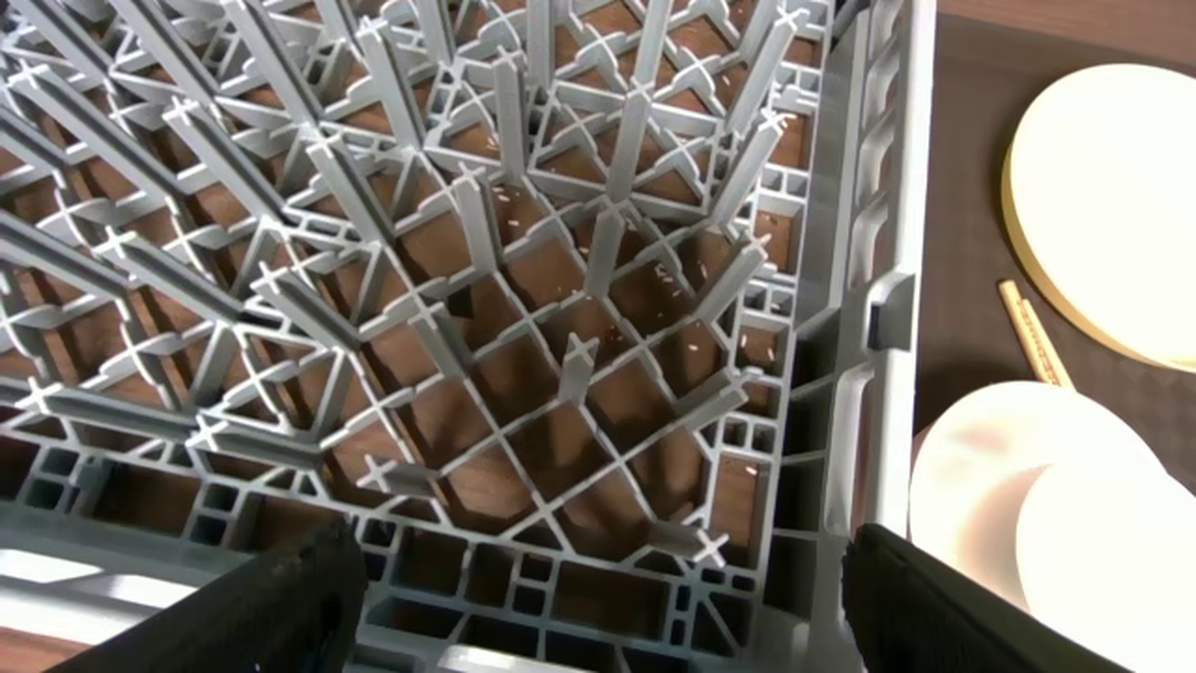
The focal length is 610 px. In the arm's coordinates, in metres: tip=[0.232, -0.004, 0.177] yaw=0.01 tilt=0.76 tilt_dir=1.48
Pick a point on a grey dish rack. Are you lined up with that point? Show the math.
Grey dish rack: at (101, 57)
Going straight down, the gripper lands at: (558, 535)
Gap right in the picture ≈ -0.238 m
Gap up in the picture ≈ 0.226 m
Picture right, in the arm's axes = (cos(yaw), sin(yaw)) = (cos(0.01), sin(0.01)) = (1.000, 0.010)
Picture up, in the arm's axes = (-sin(yaw), cos(yaw)) = (-0.010, 1.000)
Move = gap right × picture right + gap up × picture up = -0.238 × (1.000, 0.010) + 0.226 × (-0.010, 1.000) = (-0.240, 0.224) m
New position = tip + move = (0.232, -0.004) + (-0.240, 0.224) = (-0.008, 0.220) m
Distance to move = √((-0.240)² + 0.224²) = 0.328 m
Lined up (within 0.02 m)? 0.328 ≥ 0.02, so no
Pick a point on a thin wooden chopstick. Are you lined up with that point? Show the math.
Thin wooden chopstick: at (1039, 352)
Going straight down, the gripper lands at: (558, 535)
Gap right in the picture ≈ 0.244 m
Gap up in the picture ≈ 0.092 m
Picture right, in the arm's axes = (cos(yaw), sin(yaw)) = (cos(0.01), sin(0.01)) = (1.000, 0.010)
Picture up, in the arm's axes = (-sin(yaw), cos(yaw)) = (-0.010, 1.000)
Move = gap right × picture right + gap up × picture up = 0.244 × (1.000, 0.010) + 0.092 × (-0.010, 1.000) = (0.243, 0.094) m
New position = tip + move = (0.232, -0.004) + (0.243, 0.094) = (0.475, 0.090) m
Distance to move = √(0.243² + 0.094²) = 0.261 m
Lined up (within 0.02 m)? 0.261 ≥ 0.02, so no
